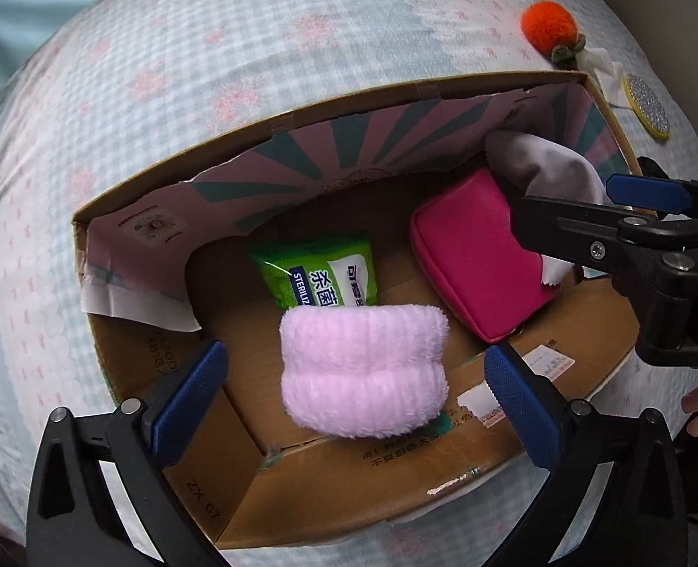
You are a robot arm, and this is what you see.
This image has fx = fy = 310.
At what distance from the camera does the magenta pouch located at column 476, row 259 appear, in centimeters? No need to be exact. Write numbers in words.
Seventeen centimetres.
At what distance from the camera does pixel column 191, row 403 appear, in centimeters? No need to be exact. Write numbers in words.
Nine centimetres.
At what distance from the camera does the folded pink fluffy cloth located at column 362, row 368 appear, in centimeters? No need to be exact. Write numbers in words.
Eleven centimetres.
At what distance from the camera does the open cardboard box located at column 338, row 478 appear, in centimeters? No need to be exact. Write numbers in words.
Fourteen centimetres.
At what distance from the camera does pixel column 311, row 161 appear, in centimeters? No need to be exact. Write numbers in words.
Fourteen centimetres.
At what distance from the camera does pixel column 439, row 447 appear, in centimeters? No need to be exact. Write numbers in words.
Thirteen centimetres.
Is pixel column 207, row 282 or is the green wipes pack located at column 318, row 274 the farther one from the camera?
Pixel column 207, row 282.
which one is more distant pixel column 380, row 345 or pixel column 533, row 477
Pixel column 533, row 477.
